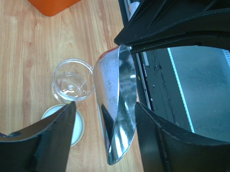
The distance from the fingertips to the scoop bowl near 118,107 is 2.4 cm.
